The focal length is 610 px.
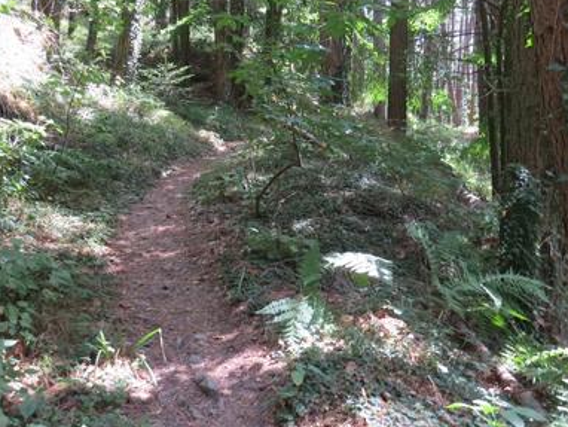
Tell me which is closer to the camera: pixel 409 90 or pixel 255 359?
pixel 255 359

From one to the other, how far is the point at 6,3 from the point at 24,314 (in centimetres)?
460

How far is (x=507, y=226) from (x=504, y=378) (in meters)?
2.29

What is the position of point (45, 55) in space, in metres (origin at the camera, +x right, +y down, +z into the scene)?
(-4.31, -2.84, 10.55)

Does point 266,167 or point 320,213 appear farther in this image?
point 266,167

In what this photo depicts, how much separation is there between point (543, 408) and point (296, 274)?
7.67ft

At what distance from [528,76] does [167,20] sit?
21570 mm

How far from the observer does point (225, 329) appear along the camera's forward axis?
17.9 feet

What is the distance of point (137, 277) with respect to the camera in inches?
249

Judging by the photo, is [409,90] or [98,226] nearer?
[98,226]

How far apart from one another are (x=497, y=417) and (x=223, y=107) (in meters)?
14.1

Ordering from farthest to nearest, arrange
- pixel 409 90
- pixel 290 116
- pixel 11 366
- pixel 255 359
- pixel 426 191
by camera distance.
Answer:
1. pixel 409 90
2. pixel 426 191
3. pixel 290 116
4. pixel 255 359
5. pixel 11 366

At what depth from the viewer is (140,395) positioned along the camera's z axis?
14.3ft

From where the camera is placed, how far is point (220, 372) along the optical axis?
4.80 m

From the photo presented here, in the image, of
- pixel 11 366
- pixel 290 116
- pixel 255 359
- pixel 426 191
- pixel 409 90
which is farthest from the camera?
pixel 409 90

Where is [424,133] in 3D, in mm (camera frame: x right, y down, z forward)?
(3251, -1895, 14582)

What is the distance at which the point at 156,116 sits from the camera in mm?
13241

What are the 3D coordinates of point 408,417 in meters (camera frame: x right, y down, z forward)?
(0.77, 1.28, 4.07)

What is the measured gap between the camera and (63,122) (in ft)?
32.5

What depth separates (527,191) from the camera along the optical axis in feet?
22.9

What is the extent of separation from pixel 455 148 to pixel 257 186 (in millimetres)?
6678

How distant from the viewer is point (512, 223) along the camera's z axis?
6999 millimetres

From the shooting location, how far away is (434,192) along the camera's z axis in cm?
841
